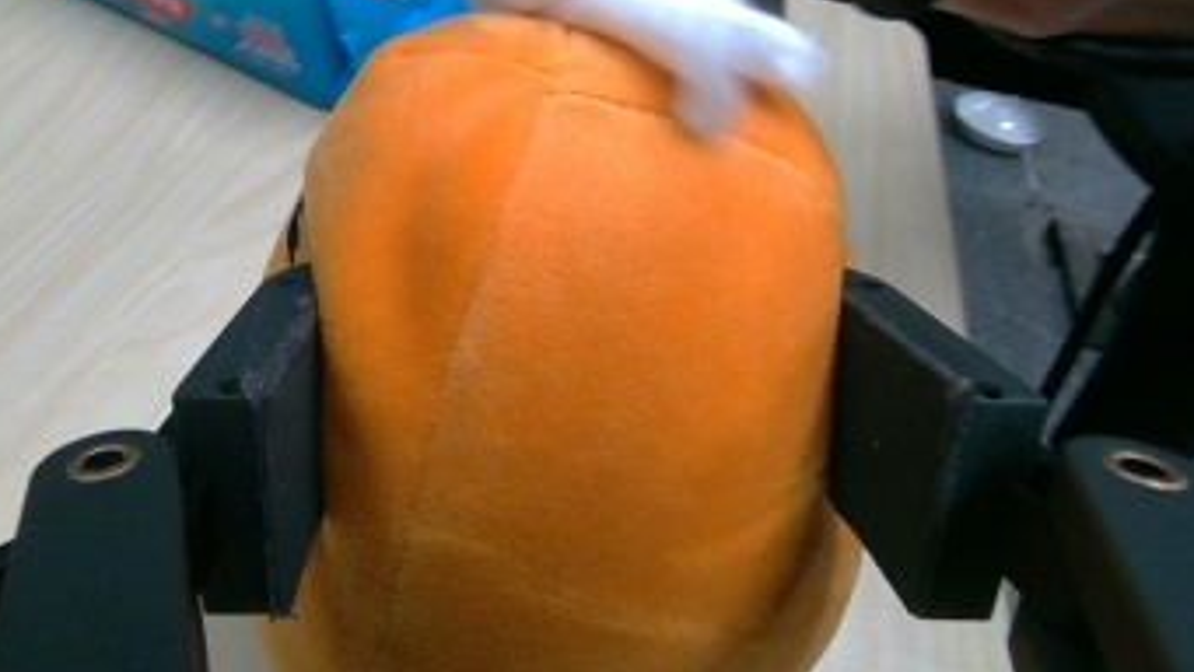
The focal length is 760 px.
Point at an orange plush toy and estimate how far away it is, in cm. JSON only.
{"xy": [579, 257], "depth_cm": 7.5}
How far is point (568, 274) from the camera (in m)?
0.074
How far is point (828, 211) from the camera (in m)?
0.084
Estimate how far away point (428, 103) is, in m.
0.082
